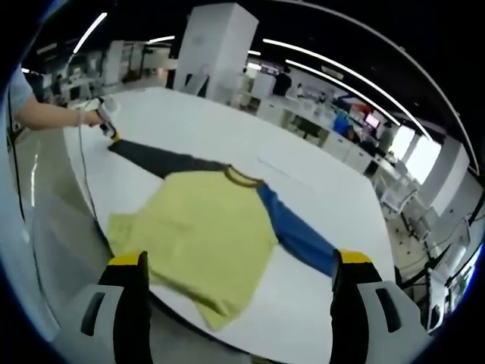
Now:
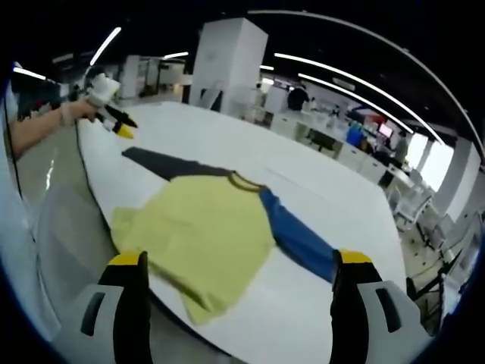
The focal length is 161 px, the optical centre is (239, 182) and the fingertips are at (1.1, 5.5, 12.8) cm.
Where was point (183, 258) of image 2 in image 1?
[190, 265]
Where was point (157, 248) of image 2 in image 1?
[161, 257]
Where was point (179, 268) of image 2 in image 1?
[188, 277]
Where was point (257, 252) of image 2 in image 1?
[260, 250]
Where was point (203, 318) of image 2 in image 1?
[220, 323]
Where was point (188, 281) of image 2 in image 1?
[200, 290]
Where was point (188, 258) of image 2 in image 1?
[195, 264]
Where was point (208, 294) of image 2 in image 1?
[222, 301]
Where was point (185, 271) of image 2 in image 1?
[195, 279]
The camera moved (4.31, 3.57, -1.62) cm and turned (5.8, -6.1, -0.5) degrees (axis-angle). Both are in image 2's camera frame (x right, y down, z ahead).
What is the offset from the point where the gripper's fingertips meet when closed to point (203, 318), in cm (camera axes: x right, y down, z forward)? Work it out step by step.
Match in image 1: (220, 323)
Lens distortion: too large to triangulate
Depth by eye ≈ 18.5 cm
Right of the camera ≈ -5.8 cm
Down from the camera ≈ 21.8 cm
Offset = (right, down, depth) - fingertips = (-5.8, 21.8, 18.5) - (1.1, 5.5, 12.8) = (-6.9, 16.3, 5.7) cm
If I closed now, would that point be between the fingertips? no
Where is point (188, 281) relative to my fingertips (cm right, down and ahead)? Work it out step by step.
Match in image 1: (200, 290)
Lens distortion: too large to triangulate
Depth by eye ≈ 22.2 cm
Right of the camera ≈ -8.6 cm
Down from the camera ≈ 16.6 cm
Offset = (right, down, depth) - fingertips = (-8.6, 16.6, 22.2) - (1.1, 5.5, 12.8) = (-9.7, 11.1, 9.4) cm
If I closed now, would that point be between the fingertips? no
